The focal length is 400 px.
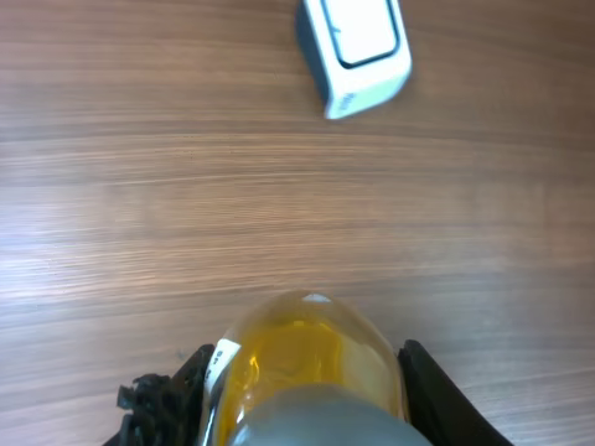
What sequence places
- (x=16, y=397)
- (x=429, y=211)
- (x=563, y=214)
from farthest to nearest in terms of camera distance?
(x=563, y=214) → (x=429, y=211) → (x=16, y=397)

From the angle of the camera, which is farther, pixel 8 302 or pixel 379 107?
pixel 379 107

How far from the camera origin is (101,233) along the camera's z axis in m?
0.368

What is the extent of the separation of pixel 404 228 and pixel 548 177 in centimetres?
20.4

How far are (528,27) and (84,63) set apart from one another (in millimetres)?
517

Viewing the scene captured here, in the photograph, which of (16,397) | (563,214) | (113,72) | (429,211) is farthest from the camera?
(563,214)

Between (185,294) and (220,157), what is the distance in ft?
0.441

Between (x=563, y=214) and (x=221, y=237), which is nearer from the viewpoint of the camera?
(x=221, y=237)

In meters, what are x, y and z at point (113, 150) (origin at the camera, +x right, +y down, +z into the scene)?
(-0.171, -0.067, 0.381)

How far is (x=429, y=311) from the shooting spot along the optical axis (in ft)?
1.372

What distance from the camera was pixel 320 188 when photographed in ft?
1.358

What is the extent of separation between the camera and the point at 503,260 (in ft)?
1.457

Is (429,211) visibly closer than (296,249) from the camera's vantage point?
No

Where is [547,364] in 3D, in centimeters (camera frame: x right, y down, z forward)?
(28.2, 16.0, 43.8)

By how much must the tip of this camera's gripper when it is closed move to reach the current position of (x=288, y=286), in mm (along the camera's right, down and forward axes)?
(-12, 28, 299)

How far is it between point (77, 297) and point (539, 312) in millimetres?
478

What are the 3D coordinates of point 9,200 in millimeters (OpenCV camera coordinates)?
(-250, -20, 358)

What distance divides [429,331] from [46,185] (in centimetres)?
39.4

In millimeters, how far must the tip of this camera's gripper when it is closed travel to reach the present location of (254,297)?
297

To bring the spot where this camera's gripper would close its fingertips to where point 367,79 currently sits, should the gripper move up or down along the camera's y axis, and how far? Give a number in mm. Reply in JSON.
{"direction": "up", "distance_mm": 168}

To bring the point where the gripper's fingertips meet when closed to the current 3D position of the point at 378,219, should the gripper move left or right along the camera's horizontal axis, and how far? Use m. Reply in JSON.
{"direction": "right", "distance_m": 0.083}

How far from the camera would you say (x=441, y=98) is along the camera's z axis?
45.7 centimetres

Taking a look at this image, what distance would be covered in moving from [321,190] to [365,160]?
0.195 feet

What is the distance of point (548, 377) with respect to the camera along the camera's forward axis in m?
0.436

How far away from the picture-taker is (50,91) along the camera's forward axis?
377 mm

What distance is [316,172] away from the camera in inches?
16.36

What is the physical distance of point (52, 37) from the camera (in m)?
0.384
